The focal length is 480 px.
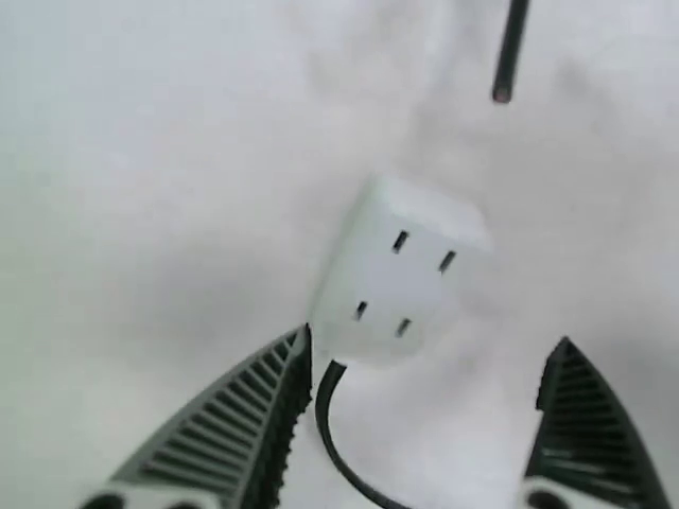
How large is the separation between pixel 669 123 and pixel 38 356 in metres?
0.169

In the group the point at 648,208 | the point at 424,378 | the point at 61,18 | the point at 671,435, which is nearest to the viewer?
the point at 61,18

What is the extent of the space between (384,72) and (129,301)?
8.6cm

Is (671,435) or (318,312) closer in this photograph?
(318,312)

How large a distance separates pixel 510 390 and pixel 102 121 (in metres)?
0.138

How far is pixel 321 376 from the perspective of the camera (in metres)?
0.146

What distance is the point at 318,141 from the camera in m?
0.107

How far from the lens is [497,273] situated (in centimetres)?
12.9

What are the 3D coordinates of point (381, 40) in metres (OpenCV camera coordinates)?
(0.010, -0.041, 0.096)

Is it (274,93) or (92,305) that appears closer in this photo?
(274,93)

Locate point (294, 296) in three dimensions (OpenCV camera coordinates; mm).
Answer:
(-9, 13, 129)

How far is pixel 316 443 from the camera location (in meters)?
0.162

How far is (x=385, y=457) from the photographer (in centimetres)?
16.8

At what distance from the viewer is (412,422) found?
0.160 meters

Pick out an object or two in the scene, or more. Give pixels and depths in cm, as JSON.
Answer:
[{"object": "white outlet block", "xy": [398, 276], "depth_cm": 12.4}]

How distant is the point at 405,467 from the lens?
17.2 centimetres

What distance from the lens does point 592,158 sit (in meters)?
0.111

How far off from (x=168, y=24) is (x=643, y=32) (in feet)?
0.305
